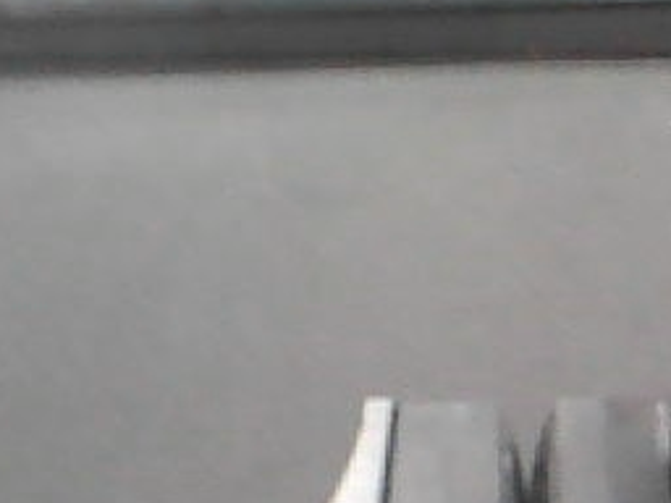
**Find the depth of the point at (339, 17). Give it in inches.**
37.8 in

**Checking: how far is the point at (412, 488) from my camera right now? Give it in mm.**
104 mm

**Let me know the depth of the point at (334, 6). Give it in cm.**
95.3 cm

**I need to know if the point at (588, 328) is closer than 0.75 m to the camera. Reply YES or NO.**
YES

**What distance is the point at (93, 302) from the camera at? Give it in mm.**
594 mm

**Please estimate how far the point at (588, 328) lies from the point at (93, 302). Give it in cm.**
21.9 cm

